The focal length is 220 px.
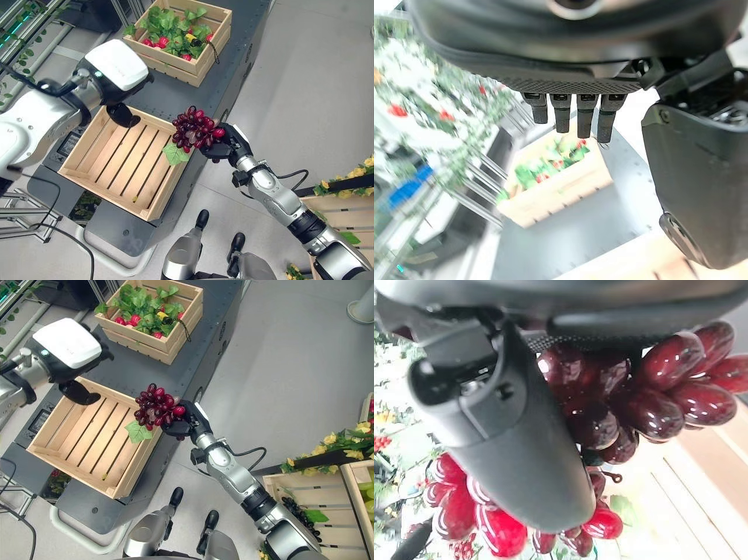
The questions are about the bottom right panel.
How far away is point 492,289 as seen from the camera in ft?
0.150

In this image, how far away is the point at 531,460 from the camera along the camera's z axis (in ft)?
0.219

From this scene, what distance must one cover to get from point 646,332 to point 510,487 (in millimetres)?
61

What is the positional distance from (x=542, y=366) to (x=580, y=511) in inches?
2.43

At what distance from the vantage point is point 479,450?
2.35 inches

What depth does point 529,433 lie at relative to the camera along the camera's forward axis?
6.2 centimetres

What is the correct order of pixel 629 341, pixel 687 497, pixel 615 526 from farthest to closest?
pixel 687 497
pixel 615 526
pixel 629 341

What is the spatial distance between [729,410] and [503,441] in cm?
9.4

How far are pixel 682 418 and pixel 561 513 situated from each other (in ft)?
0.202

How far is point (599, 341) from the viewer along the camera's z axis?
3.40 inches

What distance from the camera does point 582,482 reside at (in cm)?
8.8

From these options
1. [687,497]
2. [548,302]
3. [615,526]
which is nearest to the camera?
[548,302]

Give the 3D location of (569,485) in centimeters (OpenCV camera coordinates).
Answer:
(0.3, 2.3, 8.1)

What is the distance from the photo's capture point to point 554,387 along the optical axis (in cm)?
9.4

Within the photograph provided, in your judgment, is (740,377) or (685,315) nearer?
(685,315)

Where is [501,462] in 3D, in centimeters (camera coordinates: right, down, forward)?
(-1.7, 1.2, 6.4)

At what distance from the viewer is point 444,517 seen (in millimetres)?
105

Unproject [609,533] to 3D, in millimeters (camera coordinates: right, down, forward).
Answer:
(33, 78, 154)

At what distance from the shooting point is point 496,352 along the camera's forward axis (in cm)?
5.6

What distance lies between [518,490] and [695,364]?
86 millimetres

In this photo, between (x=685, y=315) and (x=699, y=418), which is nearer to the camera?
(x=685, y=315)

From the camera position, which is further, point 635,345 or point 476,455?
point 635,345
